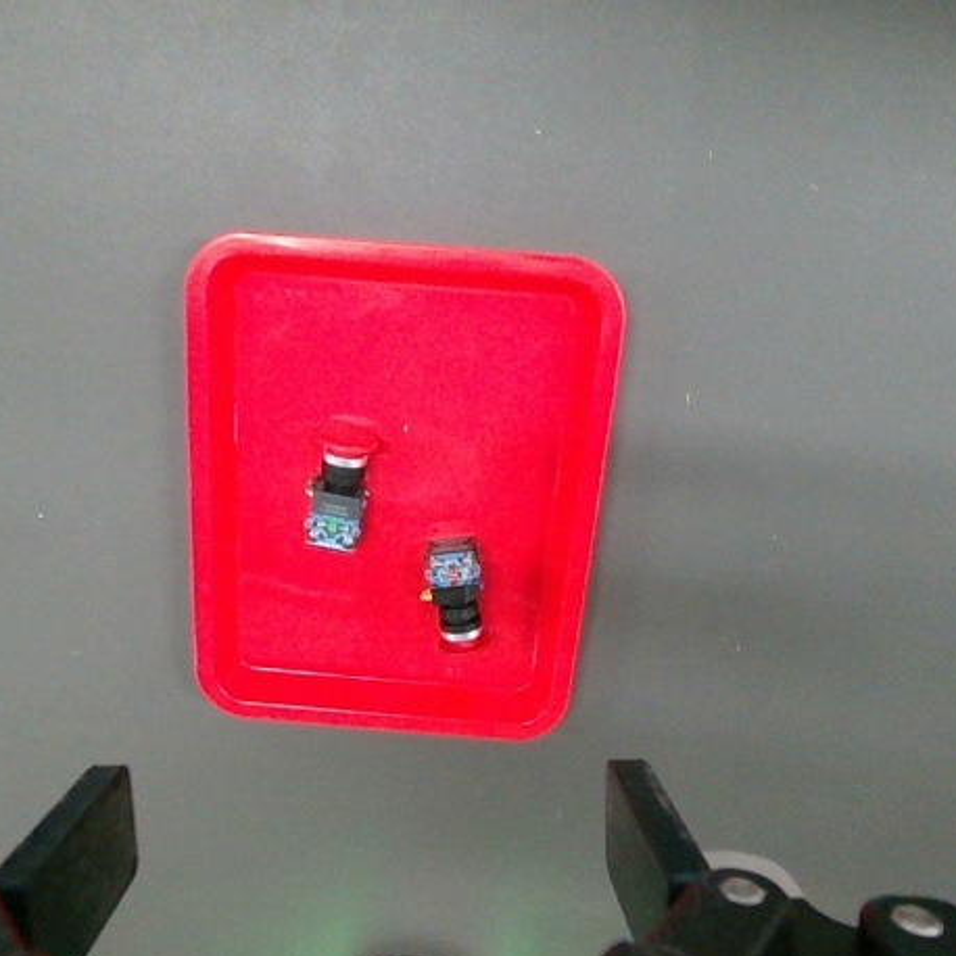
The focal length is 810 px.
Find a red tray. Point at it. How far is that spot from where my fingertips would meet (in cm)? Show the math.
Where the fingertips would meet: pixel (373, 815), depth ≈ 16.4 cm
Red tray: pixel (462, 360), depth ≈ 51.4 cm
Ahead = object depth - fingertip depth = 51.4 - 16.4 = 35.0 cm
Right of the fingertips ≈ 3.5 cm
Down from the fingertips ≈ -15.7 cm
Total distance = √(ahead² + right² + down²) = √(35.0² + 3.5² + (-15.7)²) = 38.5 cm
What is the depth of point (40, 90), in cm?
47.5
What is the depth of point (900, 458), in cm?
52.4
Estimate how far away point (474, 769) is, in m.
0.616
